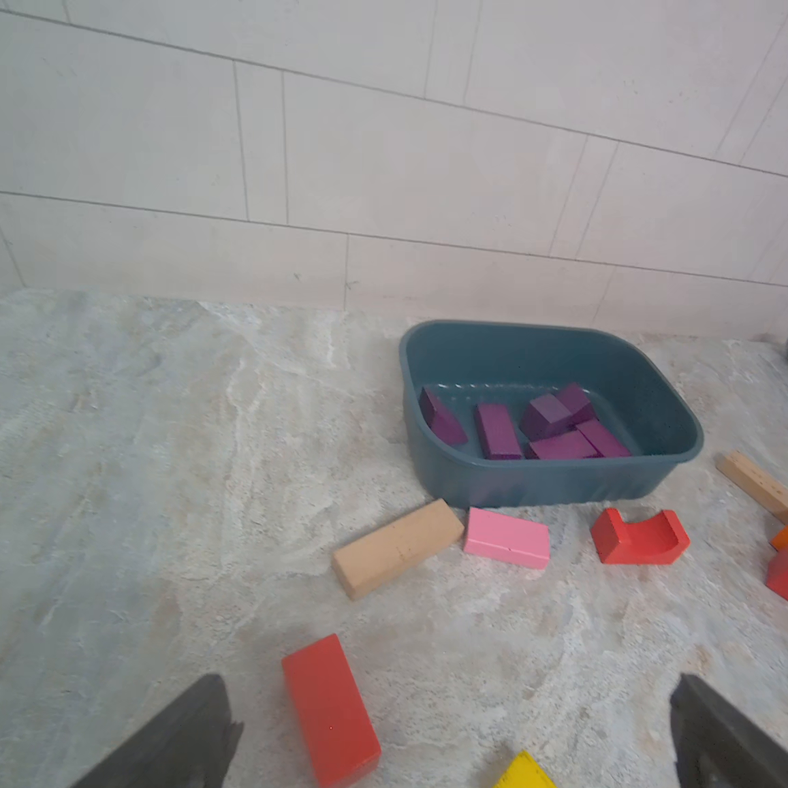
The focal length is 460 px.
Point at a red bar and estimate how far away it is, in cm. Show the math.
Location: (330, 711)
Endpoints: (300, 726), (363, 705)
Size in pixels = √((363 − 300)² + (726 − 705)²) = 66 px
Physical size ≈ 3.0 cm
Depth = focal length × physical size ÷ size in pixels = 460 × 3.0 ÷ 66 = 20.9 cm
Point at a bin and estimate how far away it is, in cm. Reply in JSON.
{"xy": [552, 485], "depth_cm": 32.9}
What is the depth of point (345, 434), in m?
0.356
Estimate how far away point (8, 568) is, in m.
0.245
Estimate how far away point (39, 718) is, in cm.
20.7
